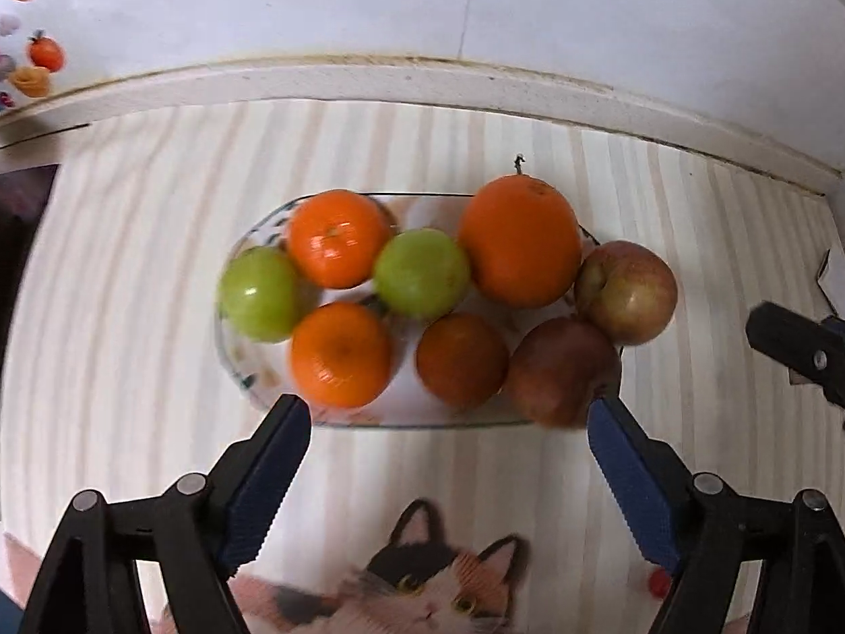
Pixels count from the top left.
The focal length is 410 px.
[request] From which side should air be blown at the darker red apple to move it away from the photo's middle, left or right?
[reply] left
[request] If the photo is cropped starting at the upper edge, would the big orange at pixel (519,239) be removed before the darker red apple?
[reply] yes
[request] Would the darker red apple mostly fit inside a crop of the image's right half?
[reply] yes
